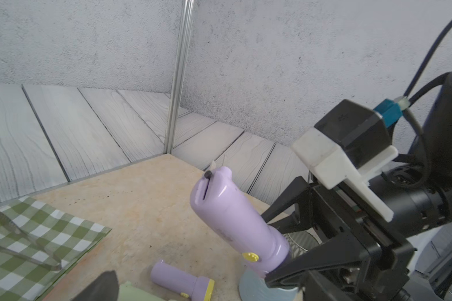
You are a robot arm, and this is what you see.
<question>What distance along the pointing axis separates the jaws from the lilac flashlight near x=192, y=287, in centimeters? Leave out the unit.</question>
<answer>15.8</answer>
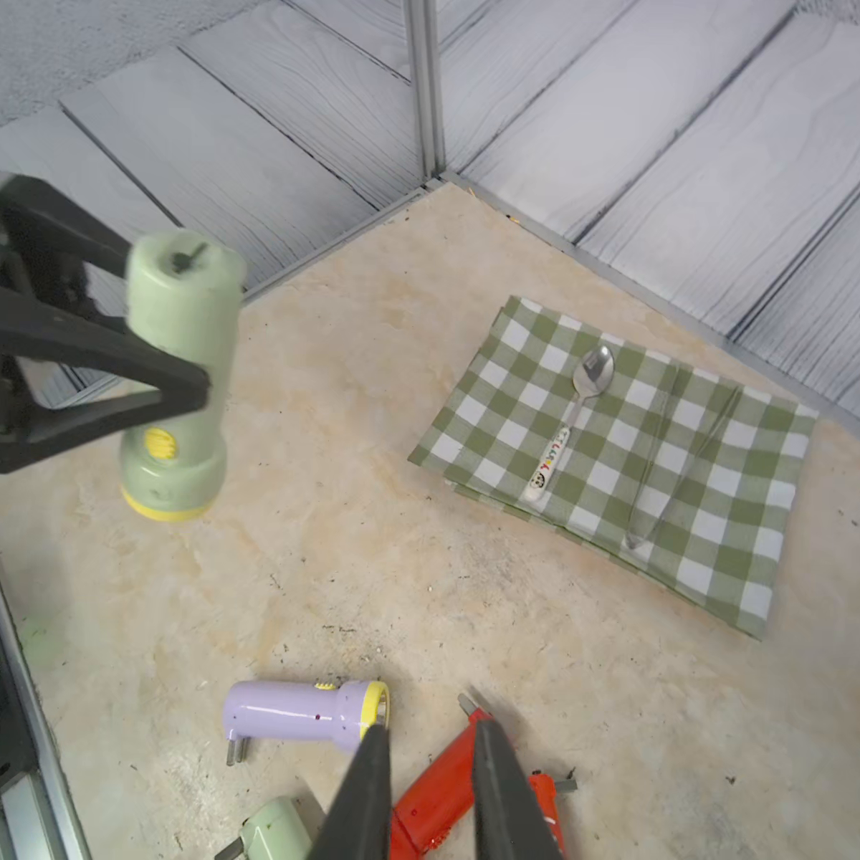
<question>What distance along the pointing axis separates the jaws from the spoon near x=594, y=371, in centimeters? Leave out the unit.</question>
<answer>40.0</answer>
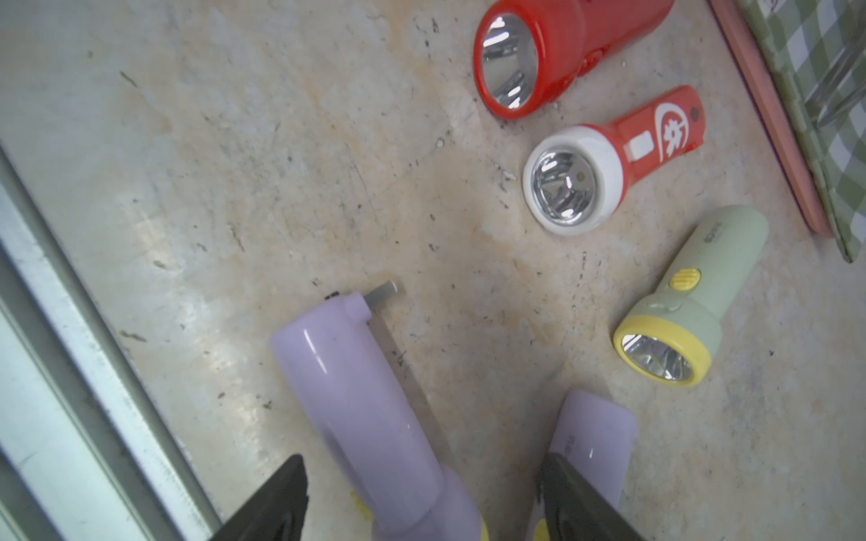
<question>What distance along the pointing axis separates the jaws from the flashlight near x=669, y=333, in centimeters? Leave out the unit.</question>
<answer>7.2</answer>
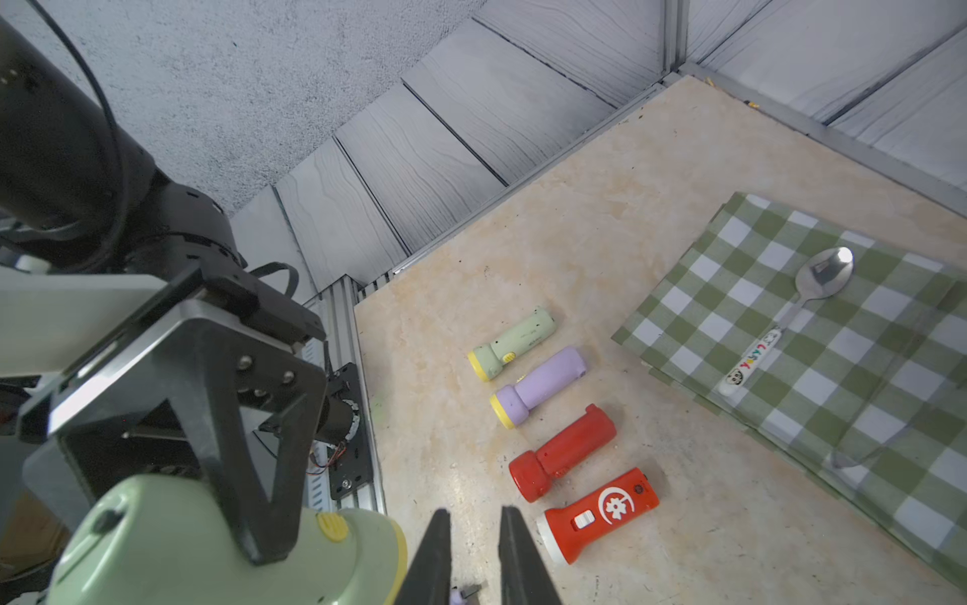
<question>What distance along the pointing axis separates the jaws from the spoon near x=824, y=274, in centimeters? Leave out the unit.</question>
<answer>25.6</answer>
